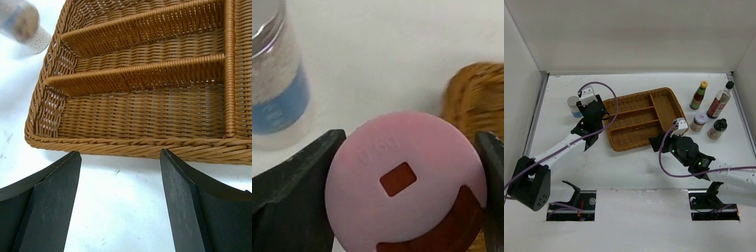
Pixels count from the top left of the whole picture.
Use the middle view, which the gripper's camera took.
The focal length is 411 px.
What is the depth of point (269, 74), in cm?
21.1
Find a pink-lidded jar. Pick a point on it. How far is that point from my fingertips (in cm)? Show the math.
Where the fingertips would meet: at (409, 140), depth ≈ 14.9 cm
Pink-lidded jar: at (398, 172), depth ≈ 11.1 cm
Ahead = object depth − fingertip depth = 11.1 − 14.9 = -3.8 cm
Right of the fingertips ≈ -0.2 cm
Down from the fingertips ≈ 0.4 cm
Total distance = √(ahead² + right² + down²) = √((-3.8)² + (-0.2)² + 0.4²) = 3.8 cm
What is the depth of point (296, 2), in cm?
36.7
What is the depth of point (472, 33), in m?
0.38
